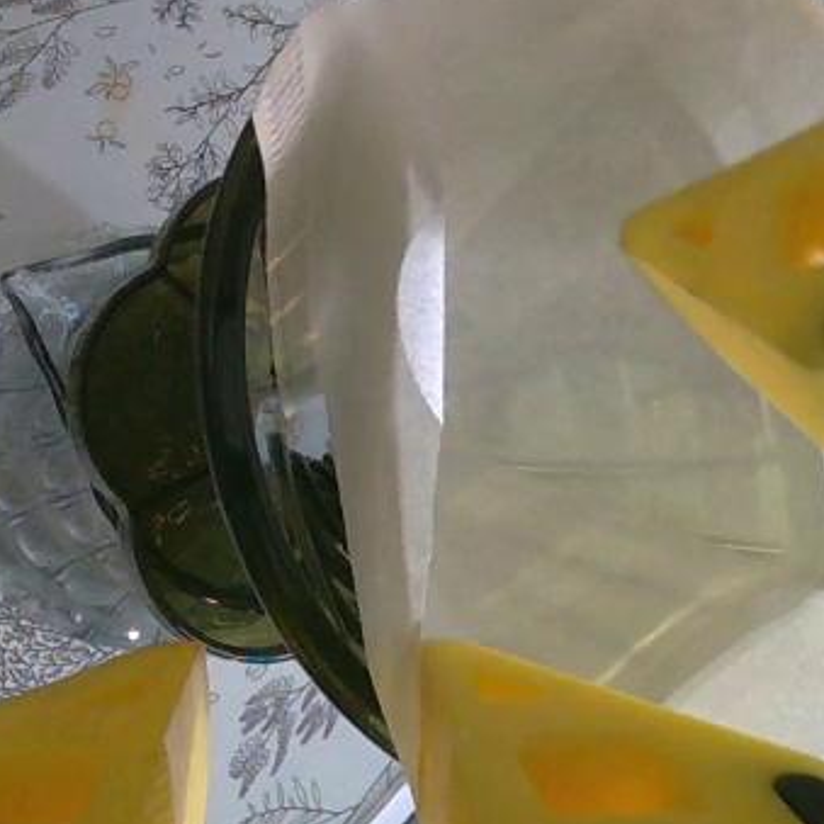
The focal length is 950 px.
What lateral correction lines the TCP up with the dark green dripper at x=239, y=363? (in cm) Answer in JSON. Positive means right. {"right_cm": -0.7}
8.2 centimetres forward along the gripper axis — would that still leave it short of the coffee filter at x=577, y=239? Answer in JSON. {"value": false}
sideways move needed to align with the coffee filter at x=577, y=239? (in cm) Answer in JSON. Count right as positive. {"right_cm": 3.9}
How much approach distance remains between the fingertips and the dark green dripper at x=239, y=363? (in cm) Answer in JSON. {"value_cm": 1.8}
